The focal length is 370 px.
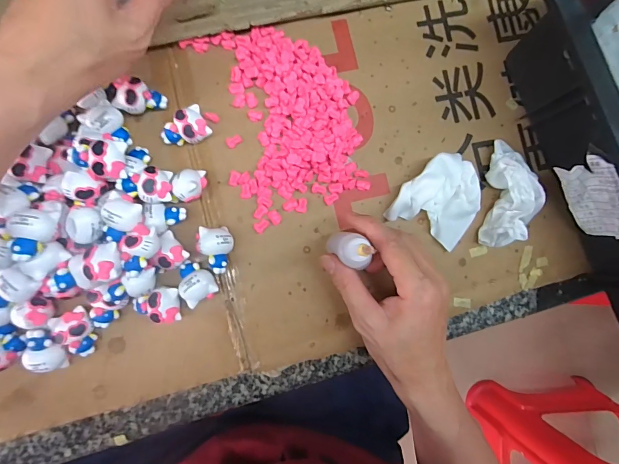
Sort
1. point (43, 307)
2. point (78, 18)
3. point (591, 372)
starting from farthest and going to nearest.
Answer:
point (591, 372) → point (43, 307) → point (78, 18)

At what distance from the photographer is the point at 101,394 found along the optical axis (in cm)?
28.7

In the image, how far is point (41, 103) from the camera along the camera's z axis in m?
0.20

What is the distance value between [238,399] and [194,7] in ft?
1.02

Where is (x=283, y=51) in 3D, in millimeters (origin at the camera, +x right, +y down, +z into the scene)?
(-20, -147, 300)

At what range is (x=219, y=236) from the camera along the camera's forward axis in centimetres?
27.6

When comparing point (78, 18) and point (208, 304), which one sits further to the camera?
point (208, 304)

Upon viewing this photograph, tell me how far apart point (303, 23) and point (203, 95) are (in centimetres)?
10.4

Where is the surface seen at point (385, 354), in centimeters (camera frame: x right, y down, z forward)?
(5.4, 8.6, 25.4)

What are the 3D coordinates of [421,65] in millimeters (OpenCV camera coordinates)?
(100, -147, 319)

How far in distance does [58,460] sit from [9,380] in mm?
70

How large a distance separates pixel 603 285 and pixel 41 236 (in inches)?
16.91

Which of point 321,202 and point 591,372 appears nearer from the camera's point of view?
point 321,202

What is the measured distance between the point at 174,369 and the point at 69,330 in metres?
0.08

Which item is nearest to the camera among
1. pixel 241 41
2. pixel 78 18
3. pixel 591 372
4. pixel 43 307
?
pixel 78 18

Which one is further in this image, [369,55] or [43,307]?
[369,55]

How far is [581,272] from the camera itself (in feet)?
1.03

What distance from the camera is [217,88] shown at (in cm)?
30.6

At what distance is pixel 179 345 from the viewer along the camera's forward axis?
0.29 meters

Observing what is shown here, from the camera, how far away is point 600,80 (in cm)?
22.7

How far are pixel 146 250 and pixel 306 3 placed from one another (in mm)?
230

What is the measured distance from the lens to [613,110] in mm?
227

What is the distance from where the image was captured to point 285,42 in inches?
12.01
